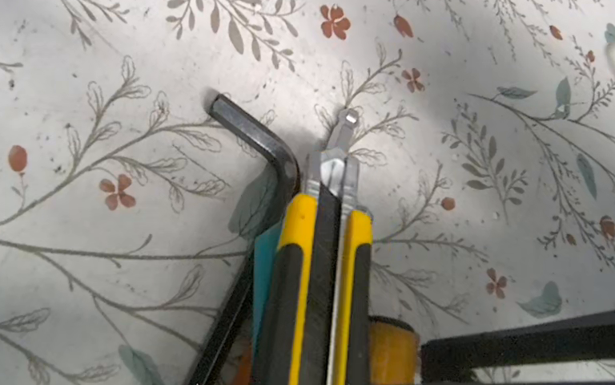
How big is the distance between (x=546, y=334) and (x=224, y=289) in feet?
0.333

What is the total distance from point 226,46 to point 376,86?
7.2 centimetres

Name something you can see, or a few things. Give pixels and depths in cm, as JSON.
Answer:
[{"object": "yellow utility knife", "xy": [315, 376], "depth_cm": 15.6}, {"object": "black hex key", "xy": [258, 141], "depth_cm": 20.3}]

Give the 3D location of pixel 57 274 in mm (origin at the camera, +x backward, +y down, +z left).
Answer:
(-161, 24, 79)

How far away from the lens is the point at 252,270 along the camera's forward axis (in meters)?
0.192

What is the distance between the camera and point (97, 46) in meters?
0.187

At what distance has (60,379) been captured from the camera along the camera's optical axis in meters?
0.154

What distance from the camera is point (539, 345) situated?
0.175 meters

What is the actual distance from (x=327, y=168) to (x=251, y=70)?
0.181ft

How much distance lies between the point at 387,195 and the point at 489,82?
9.3 cm

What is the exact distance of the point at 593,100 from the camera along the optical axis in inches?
12.85

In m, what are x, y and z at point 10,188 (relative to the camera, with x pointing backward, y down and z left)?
(-0.160, -0.001, 0.094)

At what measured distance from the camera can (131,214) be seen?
0.178 metres

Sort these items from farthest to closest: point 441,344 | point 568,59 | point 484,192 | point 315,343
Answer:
point 568,59
point 484,192
point 441,344
point 315,343

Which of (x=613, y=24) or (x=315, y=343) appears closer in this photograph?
(x=315, y=343)

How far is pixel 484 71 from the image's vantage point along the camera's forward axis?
287 millimetres

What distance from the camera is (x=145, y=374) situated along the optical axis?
0.548 ft

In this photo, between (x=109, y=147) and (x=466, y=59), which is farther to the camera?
(x=466, y=59)
